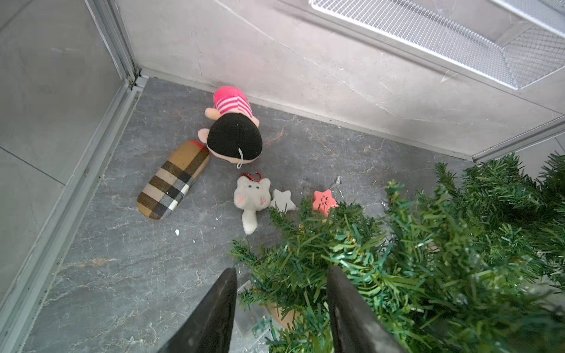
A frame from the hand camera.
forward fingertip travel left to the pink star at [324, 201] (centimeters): 31.4
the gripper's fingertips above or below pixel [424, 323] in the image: above
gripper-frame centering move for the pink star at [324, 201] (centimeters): 9.9 to the right, 18.1 down
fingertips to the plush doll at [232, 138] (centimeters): 32.1
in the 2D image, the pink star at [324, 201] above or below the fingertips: above
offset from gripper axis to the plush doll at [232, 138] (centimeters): 9.6 to the left, 3.7 down
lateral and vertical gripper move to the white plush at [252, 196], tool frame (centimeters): 5.9 to the left, 13.4 down
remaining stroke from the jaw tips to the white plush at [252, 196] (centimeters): 26.3
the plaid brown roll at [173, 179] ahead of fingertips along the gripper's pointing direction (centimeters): 25.6
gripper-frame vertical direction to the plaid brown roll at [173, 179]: down
